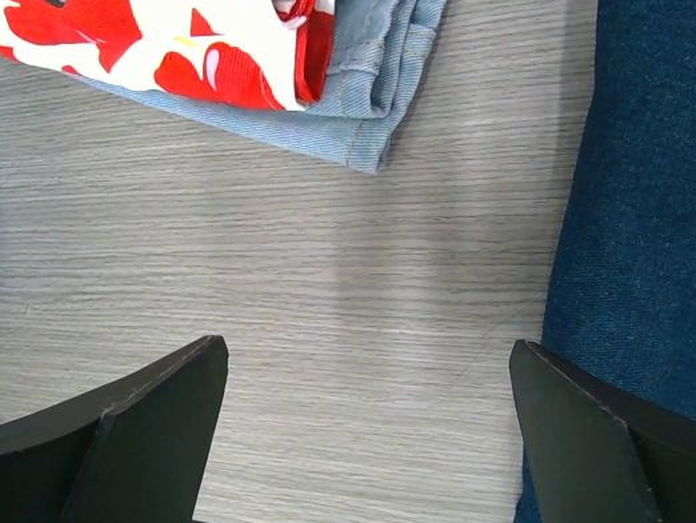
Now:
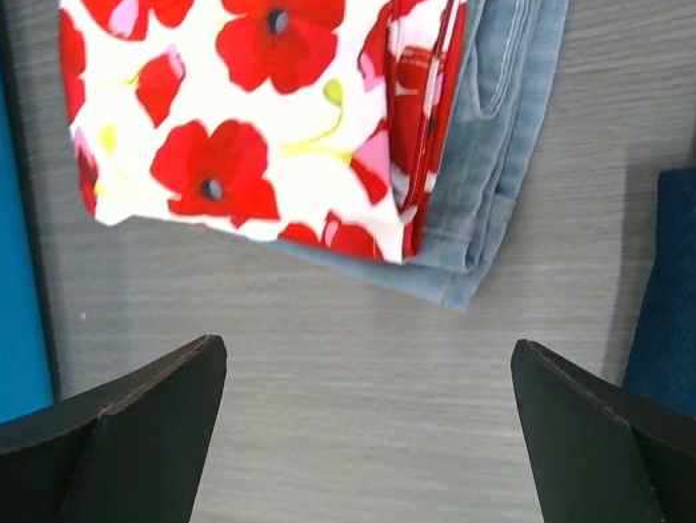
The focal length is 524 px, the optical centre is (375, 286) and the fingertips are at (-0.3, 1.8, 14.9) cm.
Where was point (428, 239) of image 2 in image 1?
[331, 80]
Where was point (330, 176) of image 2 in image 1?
out of view
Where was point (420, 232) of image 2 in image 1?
[322, 73]
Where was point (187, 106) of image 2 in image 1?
out of view
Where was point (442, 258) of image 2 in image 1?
[344, 98]
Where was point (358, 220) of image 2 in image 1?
[236, 39]
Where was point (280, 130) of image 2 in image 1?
out of view
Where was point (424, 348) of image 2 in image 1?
[332, 229]
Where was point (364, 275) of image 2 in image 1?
[259, 133]
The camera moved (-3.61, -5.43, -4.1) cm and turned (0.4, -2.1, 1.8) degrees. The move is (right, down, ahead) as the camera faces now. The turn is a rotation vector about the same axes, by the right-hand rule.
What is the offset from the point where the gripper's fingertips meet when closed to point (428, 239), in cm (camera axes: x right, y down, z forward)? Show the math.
Same point in image 1: (331, 80)
Lens distortion: small
Without the rotation = (331, 80) rotated by (-0.4, 2.1, -1.8) degrees = (344, 86)
Parallax in y = 86 − 239 = -153 px
Pixels from centre = 86 − 286 = -200 px
Depth = (focal length × move down − pixels from centre × move ahead) ÷ parallax = (524 × (-5.43) − (-200) × (-4.1)) ÷ (-153) = (-2845.32 − 820) ÷ (-153) = -3665.32 ÷ (-153) = 24.0 cm
Right of the camera = (x − centre x) × depth ÷ focal length = (428 − 375) × 24.0 ÷ 524 = 2.4 cm
Down from the camera = (y − centre y) × depth ÷ focal length = (239 − 286) × 24.0 ÷ 524 = -2.2 cm
From the fingertips = (right, down, depth) − fingertips = (2.4, -2.2, 24.0) − (-0.3, 1.8, 14.9) = (2.7, -4.0, 9.1) cm
Would the fingertips close on that exact spot? no
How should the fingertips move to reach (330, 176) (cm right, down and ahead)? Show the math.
Same point in image 1: out of view, so can't triangulate
Estimated depth ≈ 20.1 cm
Right of the camera = (x − centre x) × depth ÷ focal length = (330 − 375) × 20.1 ÷ 524 = -1.7 cm
Down from the camera = (y − centre y) × depth ÷ focal length = (176 − 286) × 20.1 ÷ 524 = -4.2 cm
From the fingertips = (right, down, depth) − fingertips = (-1.7, -4.2, 20.1) − (-0.3, 1.8, 14.9) = (-1.4, -6.0, 5.2) cm
Would the fingertips close on that exact spot? no
